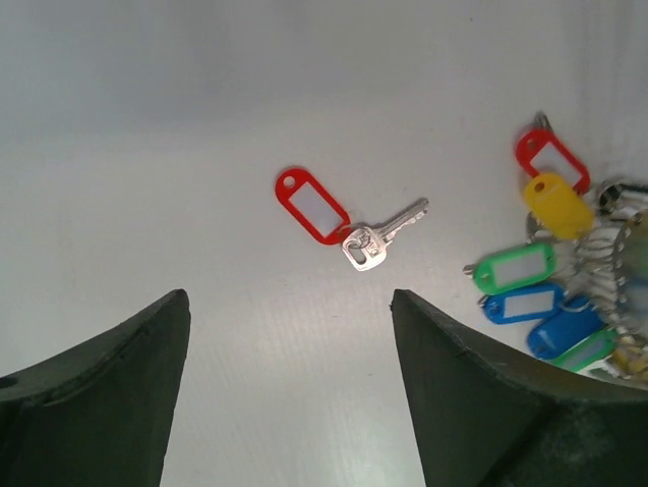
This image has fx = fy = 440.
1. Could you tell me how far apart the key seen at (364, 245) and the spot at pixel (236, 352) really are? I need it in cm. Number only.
9.9
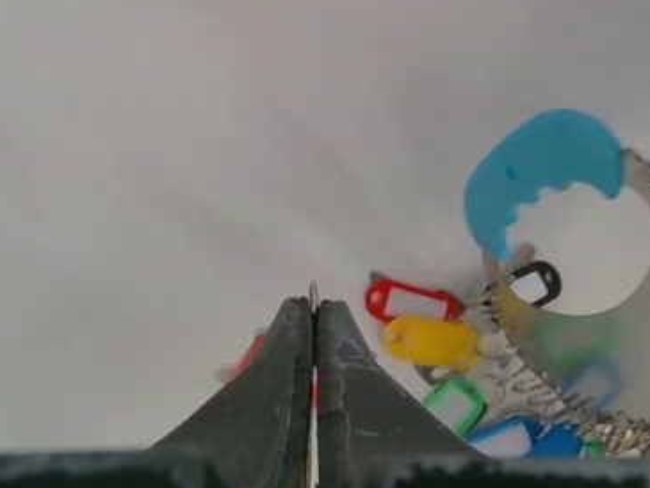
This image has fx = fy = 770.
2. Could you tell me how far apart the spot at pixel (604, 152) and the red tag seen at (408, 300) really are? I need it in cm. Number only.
17.0
